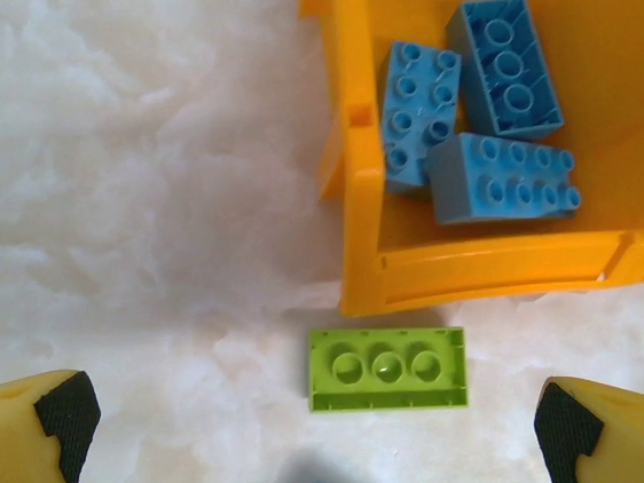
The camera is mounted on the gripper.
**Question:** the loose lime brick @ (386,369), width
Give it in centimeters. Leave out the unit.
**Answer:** 3.0

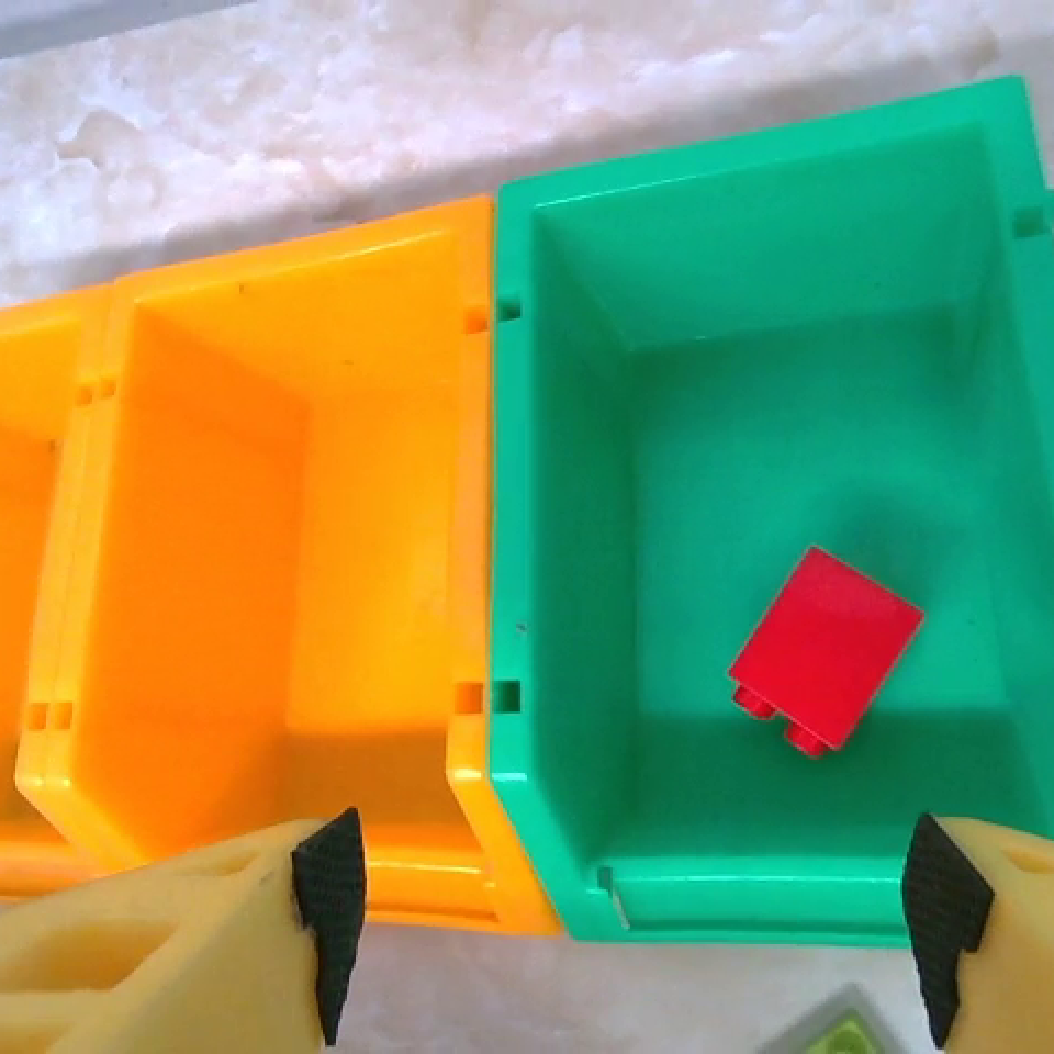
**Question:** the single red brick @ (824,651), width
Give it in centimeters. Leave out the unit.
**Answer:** 3.2

